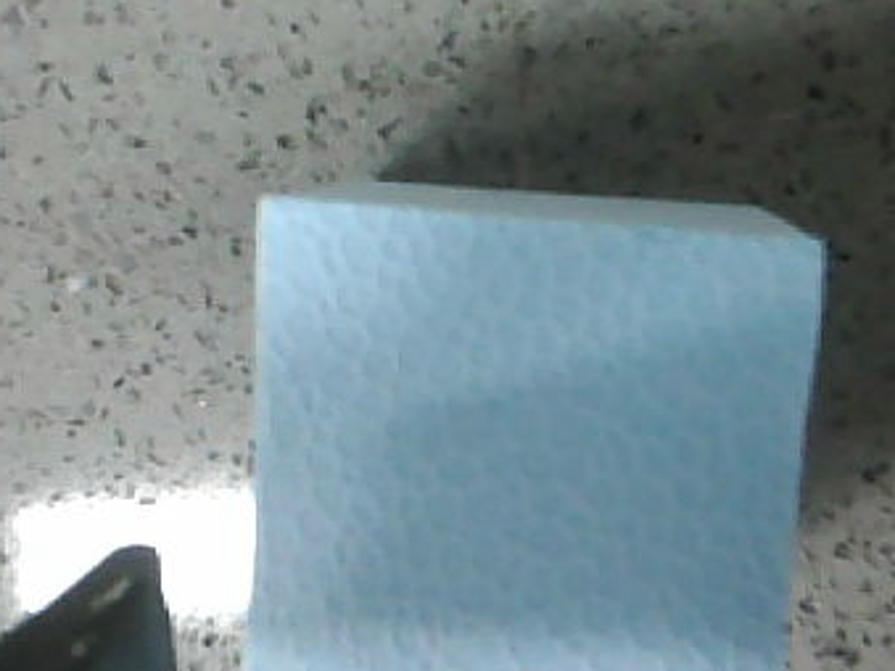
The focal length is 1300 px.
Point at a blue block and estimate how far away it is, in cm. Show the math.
Pixel: (537, 400)
Opposite edges: (257, 463), (797, 508)
Span in the image = sqrt((797 - 257)**2 + (508 - 463)**2) = 542 px
True span ~ 5.9 cm
Depth = focal length * true span / span in the image = 1300 * 5.9 / 542 = 14.2 cm
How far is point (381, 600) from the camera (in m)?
0.142
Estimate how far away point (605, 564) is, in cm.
14.1
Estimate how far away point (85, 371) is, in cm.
20.4
